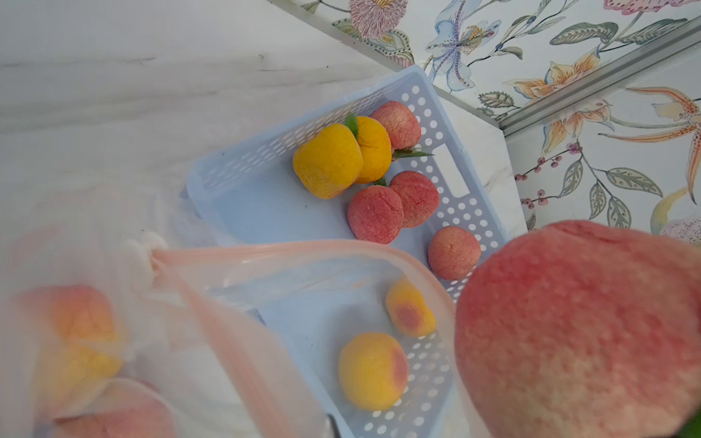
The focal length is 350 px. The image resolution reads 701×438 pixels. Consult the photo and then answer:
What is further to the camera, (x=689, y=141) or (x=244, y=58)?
(x=689, y=141)

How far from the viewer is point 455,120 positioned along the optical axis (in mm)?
651

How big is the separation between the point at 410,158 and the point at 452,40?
27.7 centimetres

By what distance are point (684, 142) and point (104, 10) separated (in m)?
0.852

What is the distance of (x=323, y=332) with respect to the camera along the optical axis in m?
0.316

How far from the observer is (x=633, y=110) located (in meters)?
0.714

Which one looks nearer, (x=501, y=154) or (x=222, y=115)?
(x=222, y=115)

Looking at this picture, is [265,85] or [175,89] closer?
[175,89]

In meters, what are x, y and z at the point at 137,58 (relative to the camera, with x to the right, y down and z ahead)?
(-0.174, -0.121, 0.275)

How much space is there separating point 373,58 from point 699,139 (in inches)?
22.04

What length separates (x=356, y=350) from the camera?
0.299 meters

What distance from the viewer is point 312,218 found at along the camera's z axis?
347 mm

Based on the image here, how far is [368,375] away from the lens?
11.18 inches

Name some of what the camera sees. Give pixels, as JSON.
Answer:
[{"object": "held peach", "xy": [604, 356]}, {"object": "clear zip-top bag", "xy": [80, 366]}]

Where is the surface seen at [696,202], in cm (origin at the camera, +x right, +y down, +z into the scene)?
(56.4, -2.1, 64.0)

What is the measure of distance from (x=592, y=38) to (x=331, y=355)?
0.686 meters

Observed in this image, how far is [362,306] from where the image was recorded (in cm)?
35.5

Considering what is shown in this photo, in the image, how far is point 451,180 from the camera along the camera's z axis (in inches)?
18.25
